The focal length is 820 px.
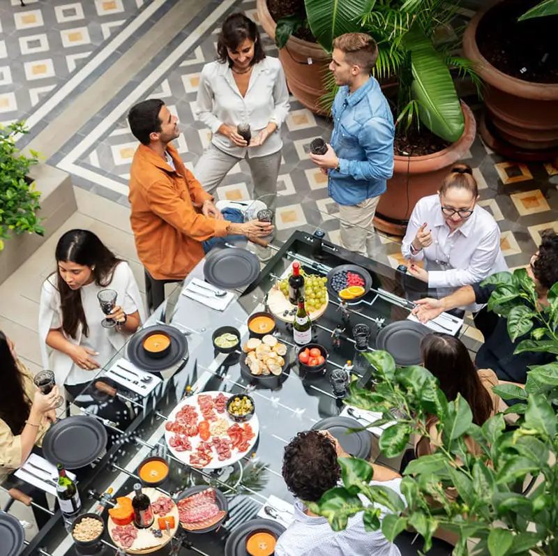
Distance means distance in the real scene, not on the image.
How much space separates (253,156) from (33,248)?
1.57 metres

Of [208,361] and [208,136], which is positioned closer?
[208,361]

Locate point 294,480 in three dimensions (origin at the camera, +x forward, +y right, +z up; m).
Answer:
(2.52, 0.05, -0.62)

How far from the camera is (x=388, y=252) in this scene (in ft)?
12.3

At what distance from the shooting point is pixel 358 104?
13.3ft

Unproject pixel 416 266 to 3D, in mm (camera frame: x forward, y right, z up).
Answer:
(3785, 632, 55)

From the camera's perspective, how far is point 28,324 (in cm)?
489

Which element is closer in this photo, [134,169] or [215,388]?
[215,388]

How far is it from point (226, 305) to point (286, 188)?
2186 millimetres

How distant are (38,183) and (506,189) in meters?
3.11

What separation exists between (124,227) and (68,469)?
101 inches

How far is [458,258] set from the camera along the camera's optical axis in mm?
3889

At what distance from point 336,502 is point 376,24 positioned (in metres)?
3.99

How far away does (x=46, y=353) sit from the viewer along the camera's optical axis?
3.86m

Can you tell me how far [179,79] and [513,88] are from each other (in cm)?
252

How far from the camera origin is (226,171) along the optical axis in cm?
489

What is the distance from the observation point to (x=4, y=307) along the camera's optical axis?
498 centimetres

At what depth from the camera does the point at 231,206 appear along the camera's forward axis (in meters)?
4.23

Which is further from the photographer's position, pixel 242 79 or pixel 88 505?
pixel 242 79

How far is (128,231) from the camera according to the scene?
538 cm

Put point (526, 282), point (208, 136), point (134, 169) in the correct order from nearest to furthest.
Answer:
point (526, 282), point (134, 169), point (208, 136)

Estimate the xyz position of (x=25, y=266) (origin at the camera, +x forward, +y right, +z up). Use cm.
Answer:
(517, -160, 7)

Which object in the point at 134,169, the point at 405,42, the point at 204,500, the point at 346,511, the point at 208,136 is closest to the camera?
the point at 346,511
